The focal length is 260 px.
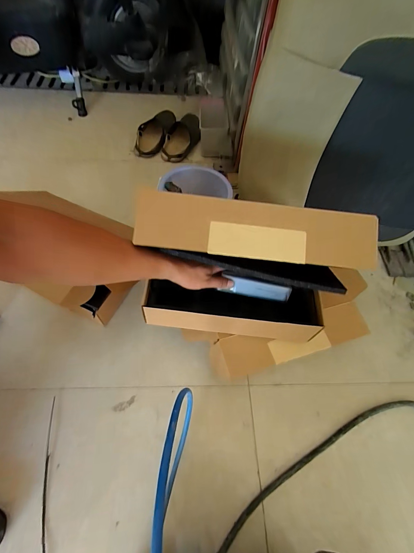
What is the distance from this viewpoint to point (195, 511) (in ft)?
1.594

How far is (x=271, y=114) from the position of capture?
0.647 metres

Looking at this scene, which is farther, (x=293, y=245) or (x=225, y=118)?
(x=225, y=118)

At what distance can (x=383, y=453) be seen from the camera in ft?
1.859

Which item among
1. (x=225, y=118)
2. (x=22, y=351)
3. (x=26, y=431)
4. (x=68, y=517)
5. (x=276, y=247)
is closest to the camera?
(x=276, y=247)

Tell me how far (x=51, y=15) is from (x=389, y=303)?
1574 mm

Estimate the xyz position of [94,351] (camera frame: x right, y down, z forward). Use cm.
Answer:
(-28.1, 18.9, 62.7)

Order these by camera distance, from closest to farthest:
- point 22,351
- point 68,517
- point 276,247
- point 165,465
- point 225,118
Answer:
point 165,465, point 276,247, point 68,517, point 22,351, point 225,118

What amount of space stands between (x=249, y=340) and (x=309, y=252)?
265 millimetres

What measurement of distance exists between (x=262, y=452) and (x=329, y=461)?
0.140 metres

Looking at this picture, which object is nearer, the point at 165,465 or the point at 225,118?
the point at 165,465

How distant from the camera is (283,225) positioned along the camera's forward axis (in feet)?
1.295

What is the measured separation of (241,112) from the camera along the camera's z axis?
86.9 centimetres

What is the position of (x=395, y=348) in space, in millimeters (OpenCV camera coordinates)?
(490, 193, 705)

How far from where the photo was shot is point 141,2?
3.354 feet

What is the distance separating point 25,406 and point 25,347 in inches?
5.70

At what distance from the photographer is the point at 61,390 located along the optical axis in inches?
22.17

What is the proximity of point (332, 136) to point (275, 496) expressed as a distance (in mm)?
790

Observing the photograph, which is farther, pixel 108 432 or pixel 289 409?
pixel 289 409

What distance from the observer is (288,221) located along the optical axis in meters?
0.396

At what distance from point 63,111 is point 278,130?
0.981m

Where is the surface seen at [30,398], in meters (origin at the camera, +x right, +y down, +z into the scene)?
(-0.393, 0.274, 0.548)

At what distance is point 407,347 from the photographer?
709mm
